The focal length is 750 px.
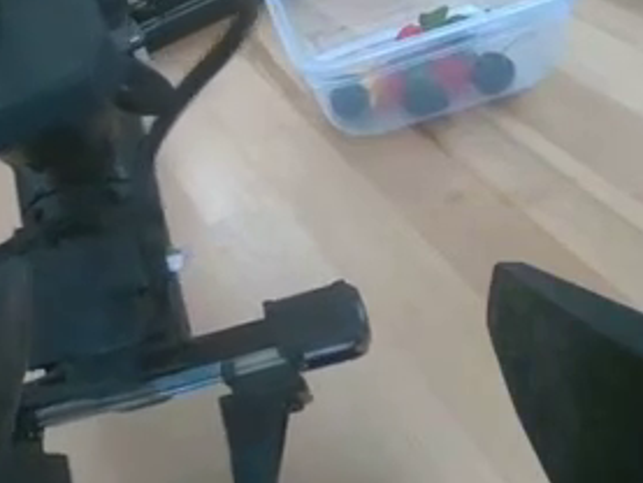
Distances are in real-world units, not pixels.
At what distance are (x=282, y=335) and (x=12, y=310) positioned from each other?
0.537ft

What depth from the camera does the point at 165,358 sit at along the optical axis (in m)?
0.26

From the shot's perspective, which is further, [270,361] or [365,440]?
[365,440]

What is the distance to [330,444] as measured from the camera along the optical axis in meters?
0.33

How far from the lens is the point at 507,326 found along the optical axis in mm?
109

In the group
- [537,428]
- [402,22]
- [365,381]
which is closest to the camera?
[537,428]

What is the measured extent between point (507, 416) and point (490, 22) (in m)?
0.21

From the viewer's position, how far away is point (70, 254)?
23.3cm

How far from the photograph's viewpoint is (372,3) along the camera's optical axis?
1.838ft

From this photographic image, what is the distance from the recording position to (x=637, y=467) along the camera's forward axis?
0.280ft

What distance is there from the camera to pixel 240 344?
0.26m

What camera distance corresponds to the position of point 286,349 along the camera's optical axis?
251mm

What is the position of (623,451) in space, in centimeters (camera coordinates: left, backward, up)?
(-3.1, -8.7, -2.2)

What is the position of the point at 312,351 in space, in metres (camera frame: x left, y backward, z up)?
(0.004, -0.250, -0.035)

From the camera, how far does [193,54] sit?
0.61m

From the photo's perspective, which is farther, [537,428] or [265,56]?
[265,56]

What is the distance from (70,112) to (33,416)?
0.368 feet

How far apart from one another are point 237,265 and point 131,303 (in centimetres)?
18.5

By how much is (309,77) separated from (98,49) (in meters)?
0.24

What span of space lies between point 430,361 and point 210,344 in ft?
0.41

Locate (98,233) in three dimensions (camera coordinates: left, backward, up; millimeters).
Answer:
(73, -237, 2)

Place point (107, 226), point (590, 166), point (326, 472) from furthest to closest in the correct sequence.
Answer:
point (590, 166), point (326, 472), point (107, 226)

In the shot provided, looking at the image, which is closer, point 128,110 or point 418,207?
point 128,110
